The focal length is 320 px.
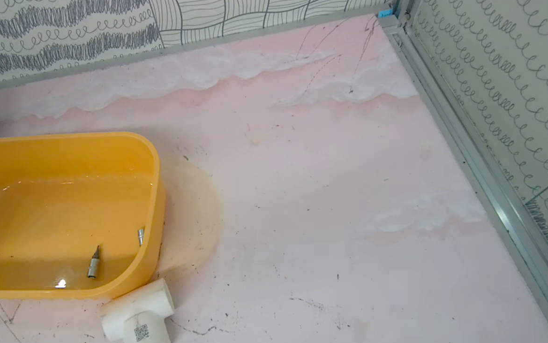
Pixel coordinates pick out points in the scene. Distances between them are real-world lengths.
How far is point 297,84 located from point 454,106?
21.9cm

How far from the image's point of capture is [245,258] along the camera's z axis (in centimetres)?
32.2

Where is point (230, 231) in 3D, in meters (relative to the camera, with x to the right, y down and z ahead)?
(-0.049, 0.062, 0.336)

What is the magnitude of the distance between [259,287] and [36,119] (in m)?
0.387

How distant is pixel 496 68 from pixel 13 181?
60.5 centimetres

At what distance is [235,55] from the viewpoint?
487mm

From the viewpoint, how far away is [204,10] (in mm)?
494

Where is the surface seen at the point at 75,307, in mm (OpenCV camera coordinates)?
(-205, 130, 290)

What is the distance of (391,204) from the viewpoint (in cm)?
35.8

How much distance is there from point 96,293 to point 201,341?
105 millimetres

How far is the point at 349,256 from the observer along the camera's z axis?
0.326 metres

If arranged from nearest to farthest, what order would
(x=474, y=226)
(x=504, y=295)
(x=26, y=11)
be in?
(x=504, y=295), (x=474, y=226), (x=26, y=11)

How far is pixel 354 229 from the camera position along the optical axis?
34.2 centimetres

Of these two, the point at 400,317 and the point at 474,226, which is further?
the point at 474,226

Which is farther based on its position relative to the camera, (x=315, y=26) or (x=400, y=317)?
(x=315, y=26)

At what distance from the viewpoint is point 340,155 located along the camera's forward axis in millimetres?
391

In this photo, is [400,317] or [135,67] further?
[135,67]

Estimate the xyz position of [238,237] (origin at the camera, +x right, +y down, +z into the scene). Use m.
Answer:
(-0.040, 0.067, 0.333)

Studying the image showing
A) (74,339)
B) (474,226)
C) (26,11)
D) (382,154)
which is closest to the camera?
(74,339)

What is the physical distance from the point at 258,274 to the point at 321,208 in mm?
99

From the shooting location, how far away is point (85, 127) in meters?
0.412

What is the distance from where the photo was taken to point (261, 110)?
42.9 cm

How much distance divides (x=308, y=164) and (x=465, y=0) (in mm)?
295
